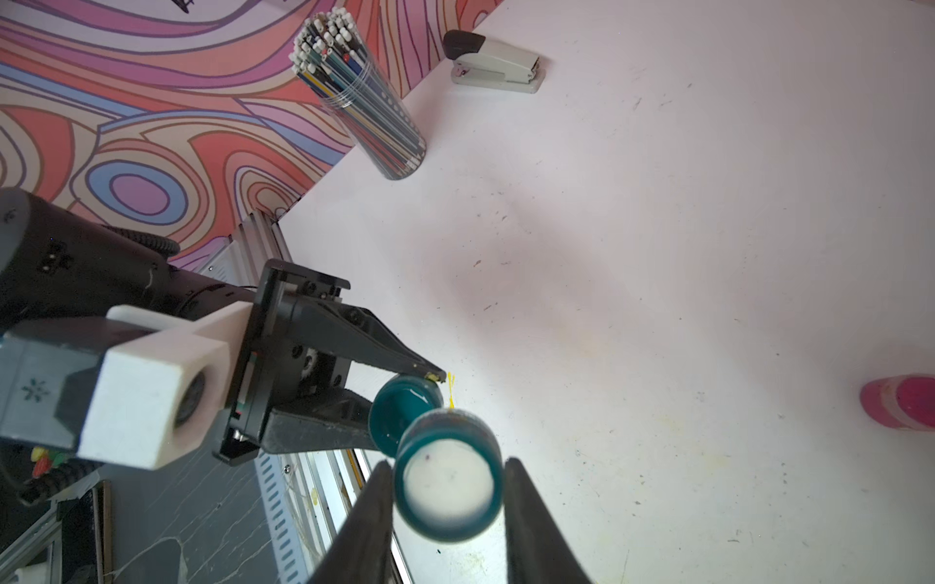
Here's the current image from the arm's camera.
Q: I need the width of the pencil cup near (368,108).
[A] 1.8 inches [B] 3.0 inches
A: [B] 3.0 inches
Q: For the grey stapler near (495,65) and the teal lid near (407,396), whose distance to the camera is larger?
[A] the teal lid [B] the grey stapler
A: [B] the grey stapler
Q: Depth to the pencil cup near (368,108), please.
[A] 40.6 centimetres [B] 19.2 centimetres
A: [A] 40.6 centimetres
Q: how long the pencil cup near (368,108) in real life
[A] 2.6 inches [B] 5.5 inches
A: [B] 5.5 inches
